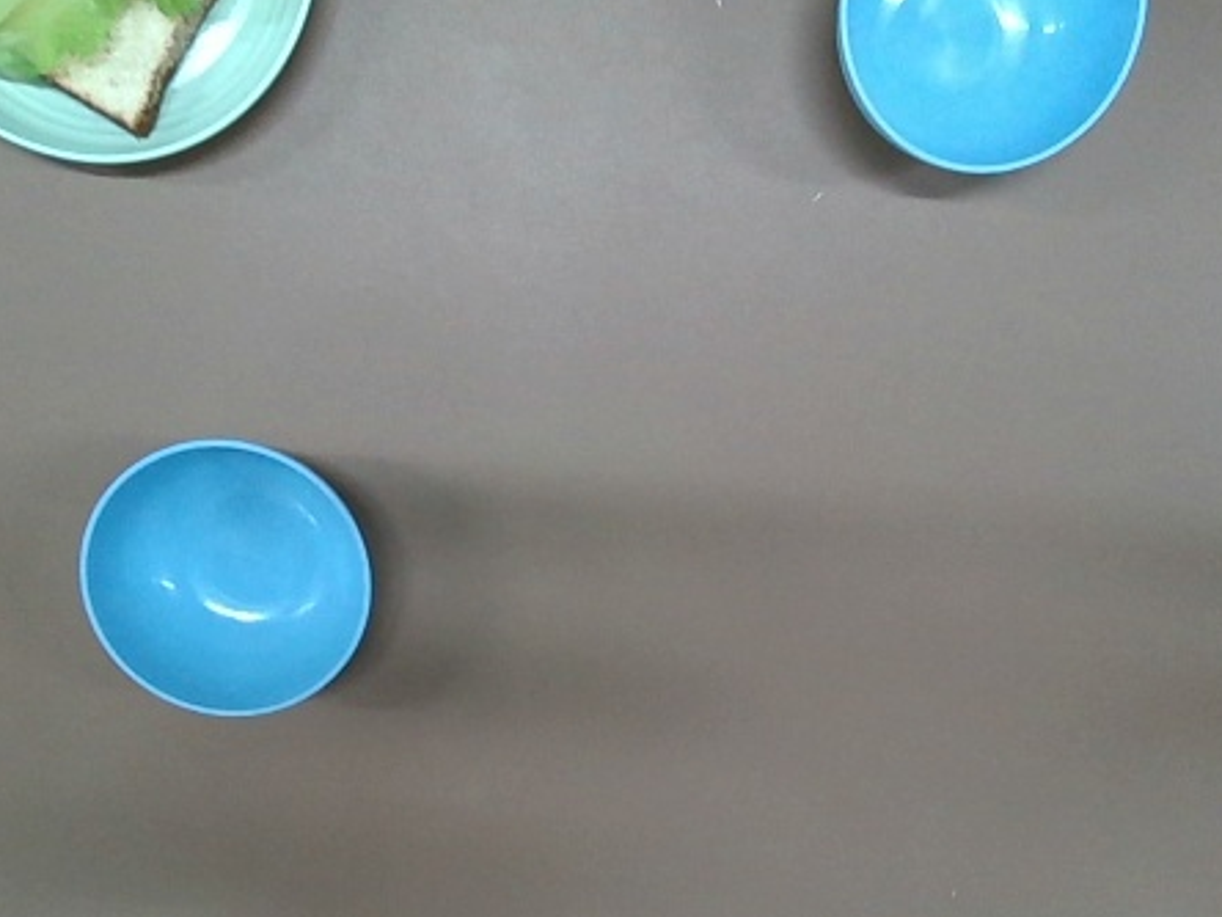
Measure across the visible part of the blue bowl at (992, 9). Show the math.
Physical size: about 12.9 cm
Opposite edges: (840, 26), (1143, 26)
Size in the image = 1143 - 840 = 303 px
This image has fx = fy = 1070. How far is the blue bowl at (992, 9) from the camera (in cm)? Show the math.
Depth = focal length * physical size / size in the image = 1070 * 12.9 / 303 = 45.6 cm
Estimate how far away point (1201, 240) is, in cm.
53.4
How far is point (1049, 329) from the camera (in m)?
0.54
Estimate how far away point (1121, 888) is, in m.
0.62
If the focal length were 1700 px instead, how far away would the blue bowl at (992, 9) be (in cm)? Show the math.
Depth = focal length * physical size / size in the image = 1700 * 12.9 / 303 = 72.4 cm
